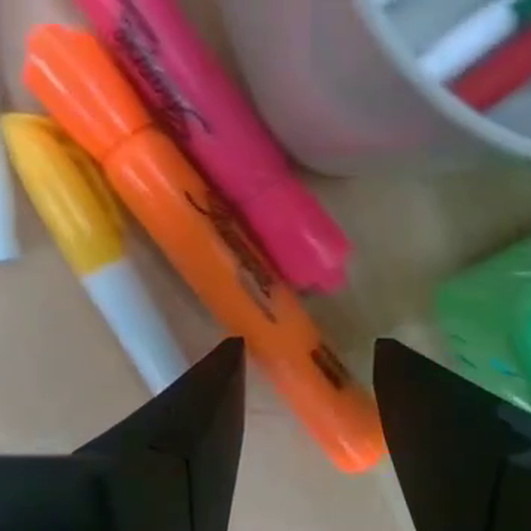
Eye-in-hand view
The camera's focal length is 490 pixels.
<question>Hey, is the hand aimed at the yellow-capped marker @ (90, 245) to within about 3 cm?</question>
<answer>No</answer>
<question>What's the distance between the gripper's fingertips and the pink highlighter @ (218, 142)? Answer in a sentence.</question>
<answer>The Euclidean distance from the gripper fingertips to the pink highlighter @ (218, 142) is 5.1 cm.</answer>
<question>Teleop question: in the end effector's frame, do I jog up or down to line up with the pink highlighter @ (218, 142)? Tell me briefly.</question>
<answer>It's up in the gripper's frame.</answer>
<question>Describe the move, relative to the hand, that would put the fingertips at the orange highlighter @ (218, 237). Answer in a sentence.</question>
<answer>The displacement from the fingertips to the orange highlighter @ (218, 237) in the end-effector frame is 2.0 cm left, 2.5 cm up and 0.6 cm forward.</answer>
